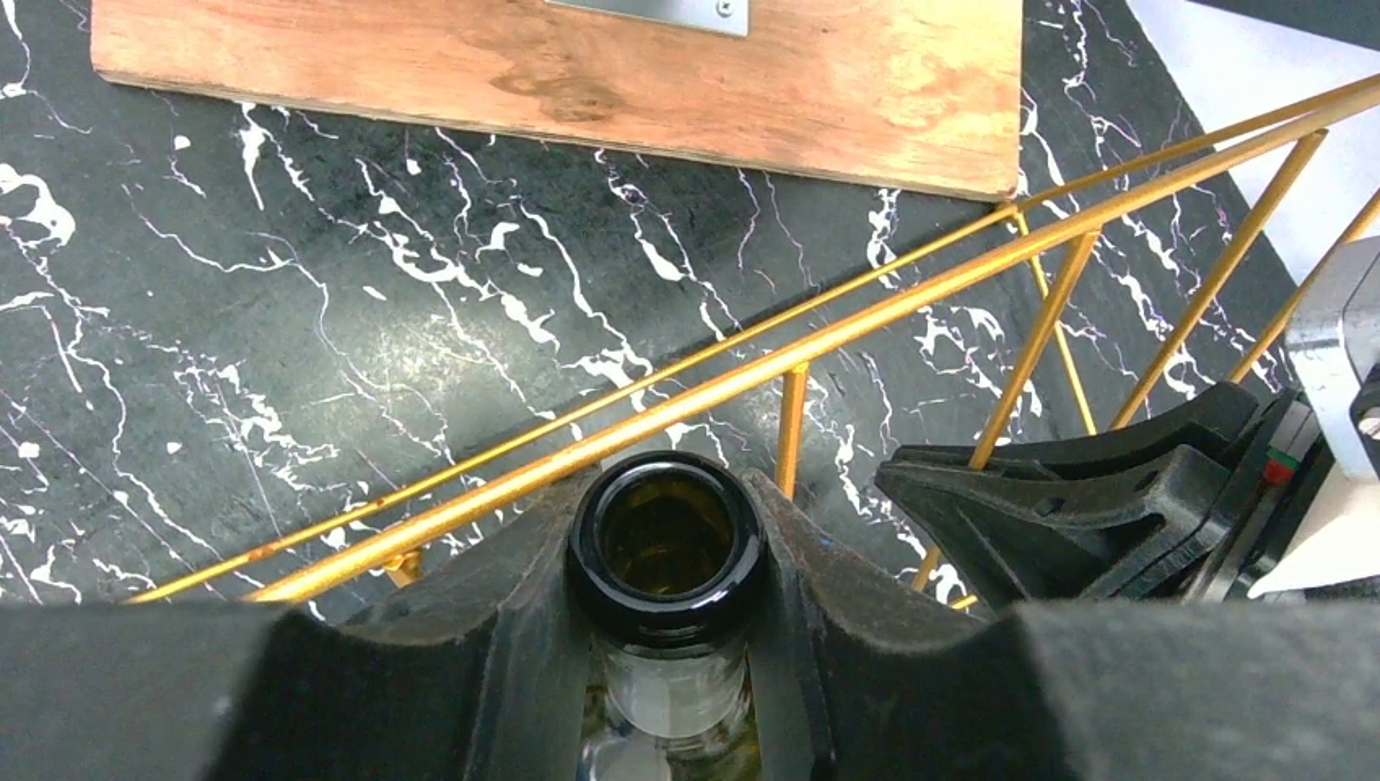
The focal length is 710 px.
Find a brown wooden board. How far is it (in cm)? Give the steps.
Pixel: (864, 88)
Edges: (251, 100), (1017, 100)
Span in pixels = 1017 - 251 = 766 px
Actual span: about 38.6 cm
Distance = focal length * actual span / span in pixels = 710 * 38.6 / 766 = 35.8 cm
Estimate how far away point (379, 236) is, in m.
0.31
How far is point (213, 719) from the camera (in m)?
0.03
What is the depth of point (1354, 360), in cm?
12.5
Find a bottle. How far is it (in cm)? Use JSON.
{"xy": [668, 552], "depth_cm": 13.4}
